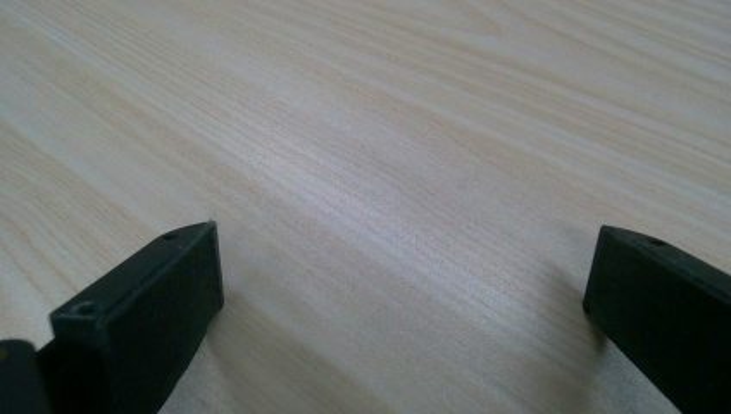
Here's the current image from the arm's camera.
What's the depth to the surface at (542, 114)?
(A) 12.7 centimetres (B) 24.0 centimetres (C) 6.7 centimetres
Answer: (A)
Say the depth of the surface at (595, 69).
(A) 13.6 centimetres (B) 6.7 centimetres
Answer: (A)
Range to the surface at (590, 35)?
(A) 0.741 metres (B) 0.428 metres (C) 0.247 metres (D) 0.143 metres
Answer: (D)
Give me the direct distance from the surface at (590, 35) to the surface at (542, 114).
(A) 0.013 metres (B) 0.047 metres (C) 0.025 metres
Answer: (B)
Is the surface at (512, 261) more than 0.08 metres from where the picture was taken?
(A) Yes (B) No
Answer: (A)
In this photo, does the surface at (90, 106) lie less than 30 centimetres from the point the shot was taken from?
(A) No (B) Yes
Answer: (B)
